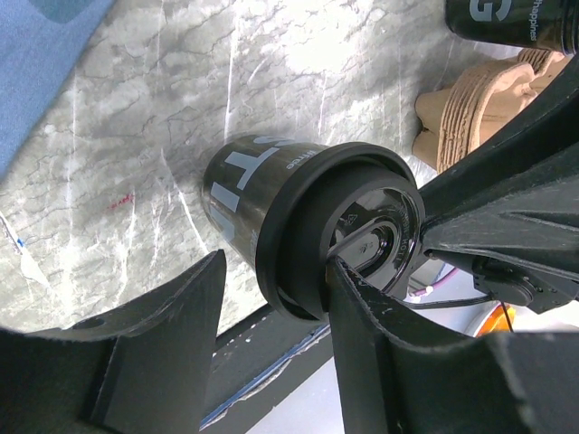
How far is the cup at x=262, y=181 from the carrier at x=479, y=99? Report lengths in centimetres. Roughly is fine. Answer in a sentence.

The cup at x=262, y=181 and the carrier at x=479, y=99 sit about 20 cm from each other.

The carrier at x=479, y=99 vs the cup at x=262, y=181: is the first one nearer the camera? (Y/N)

N

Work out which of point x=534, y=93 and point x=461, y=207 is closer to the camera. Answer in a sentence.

When point x=534, y=93 and point x=461, y=207 are compared by distance to the camera, the closer is point x=461, y=207.

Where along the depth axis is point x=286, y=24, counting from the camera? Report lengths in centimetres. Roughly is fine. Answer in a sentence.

Point x=286, y=24 lies at roughly 21 cm from the camera.

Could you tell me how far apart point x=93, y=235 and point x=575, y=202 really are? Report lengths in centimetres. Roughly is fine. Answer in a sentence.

Taking depth into account, point x=93, y=235 and point x=575, y=202 are 22 cm apart.

